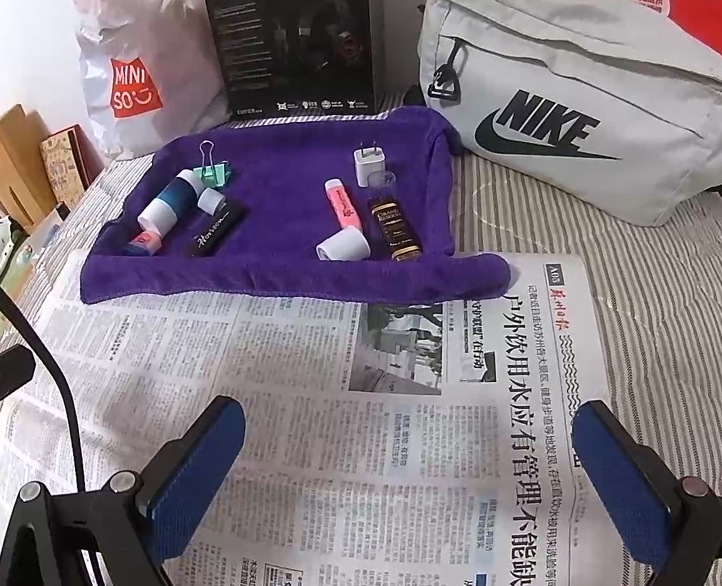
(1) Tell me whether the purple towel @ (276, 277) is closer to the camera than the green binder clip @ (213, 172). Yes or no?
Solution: yes
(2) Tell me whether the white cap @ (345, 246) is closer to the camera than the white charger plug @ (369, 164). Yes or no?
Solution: yes
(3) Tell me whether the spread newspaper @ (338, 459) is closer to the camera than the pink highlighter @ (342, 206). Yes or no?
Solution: yes
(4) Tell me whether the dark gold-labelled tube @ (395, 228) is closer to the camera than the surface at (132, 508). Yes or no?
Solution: no
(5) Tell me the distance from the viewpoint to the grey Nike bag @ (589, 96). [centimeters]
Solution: 26.1
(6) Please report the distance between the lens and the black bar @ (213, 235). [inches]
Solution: 13.2
